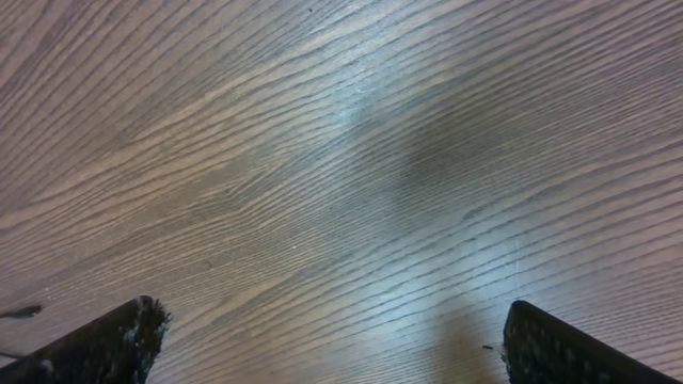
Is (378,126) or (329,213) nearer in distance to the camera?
(378,126)

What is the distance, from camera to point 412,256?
0.278 metres

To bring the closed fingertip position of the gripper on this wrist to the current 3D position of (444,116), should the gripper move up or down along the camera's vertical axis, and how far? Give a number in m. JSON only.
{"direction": "up", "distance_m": 0.086}

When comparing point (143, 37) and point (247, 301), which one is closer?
point (143, 37)

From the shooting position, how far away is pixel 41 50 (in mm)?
280

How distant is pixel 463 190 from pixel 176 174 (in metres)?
0.233

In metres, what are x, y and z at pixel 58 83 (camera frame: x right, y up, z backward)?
(-0.234, 0.089, -0.286)

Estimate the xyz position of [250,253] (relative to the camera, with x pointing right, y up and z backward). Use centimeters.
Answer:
(-7.8, -5.5, -30.5)

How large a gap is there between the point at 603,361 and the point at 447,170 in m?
0.196

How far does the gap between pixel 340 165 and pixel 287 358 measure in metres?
0.203

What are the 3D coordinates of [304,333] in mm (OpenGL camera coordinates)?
(-31, -134, -322)

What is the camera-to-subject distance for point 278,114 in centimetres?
26.1

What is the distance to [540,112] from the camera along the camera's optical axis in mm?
229

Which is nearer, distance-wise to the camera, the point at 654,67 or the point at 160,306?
the point at 654,67

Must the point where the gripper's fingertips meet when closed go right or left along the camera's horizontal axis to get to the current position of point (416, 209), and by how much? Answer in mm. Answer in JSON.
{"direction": "right", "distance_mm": 60}

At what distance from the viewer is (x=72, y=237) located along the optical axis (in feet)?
1.104

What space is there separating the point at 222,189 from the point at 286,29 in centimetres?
13.6

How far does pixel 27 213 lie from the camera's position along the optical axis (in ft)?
1.107

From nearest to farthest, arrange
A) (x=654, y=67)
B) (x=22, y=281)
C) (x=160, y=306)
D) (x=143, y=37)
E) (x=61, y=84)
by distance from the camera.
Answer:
(x=654, y=67) < (x=143, y=37) < (x=61, y=84) < (x=160, y=306) < (x=22, y=281)

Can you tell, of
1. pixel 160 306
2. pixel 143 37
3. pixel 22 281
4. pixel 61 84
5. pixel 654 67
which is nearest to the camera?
pixel 654 67

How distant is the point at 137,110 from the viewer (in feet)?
0.922

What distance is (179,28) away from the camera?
254 millimetres

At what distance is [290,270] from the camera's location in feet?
0.994

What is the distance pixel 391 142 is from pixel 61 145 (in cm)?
29.0

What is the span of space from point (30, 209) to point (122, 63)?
0.188 m

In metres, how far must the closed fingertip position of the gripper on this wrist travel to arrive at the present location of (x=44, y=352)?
0.062

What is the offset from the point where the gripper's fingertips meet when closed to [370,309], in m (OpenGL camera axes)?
(0.029, -0.069, -0.206)
